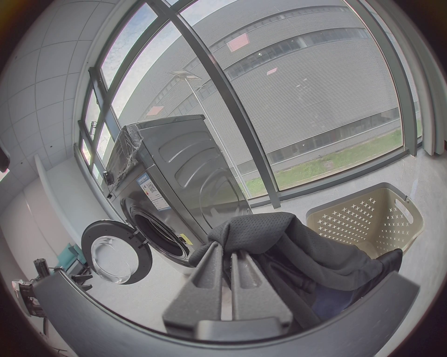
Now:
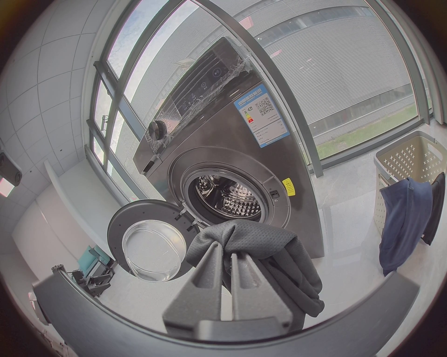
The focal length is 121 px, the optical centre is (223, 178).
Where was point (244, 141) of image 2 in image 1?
[149, 204]
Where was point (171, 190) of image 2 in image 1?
[125, 216]
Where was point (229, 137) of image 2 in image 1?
[141, 199]
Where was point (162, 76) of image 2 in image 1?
[142, 97]
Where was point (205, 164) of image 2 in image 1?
[138, 207]
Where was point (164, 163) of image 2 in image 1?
[117, 199]
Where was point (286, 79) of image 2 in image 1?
[250, 111]
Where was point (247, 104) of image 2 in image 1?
[142, 183]
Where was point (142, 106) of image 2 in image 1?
[125, 121]
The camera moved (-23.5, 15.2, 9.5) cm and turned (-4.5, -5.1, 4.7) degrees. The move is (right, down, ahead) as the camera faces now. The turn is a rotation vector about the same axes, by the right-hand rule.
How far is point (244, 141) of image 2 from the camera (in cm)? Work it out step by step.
In image 1: (149, 204)
Lens distortion: too large to triangulate
Estimated depth ≈ 25.9 cm
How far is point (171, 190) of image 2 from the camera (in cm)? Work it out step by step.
In image 1: (125, 216)
Lens distortion: too large to triangulate
Estimated depth ≈ 49.5 cm
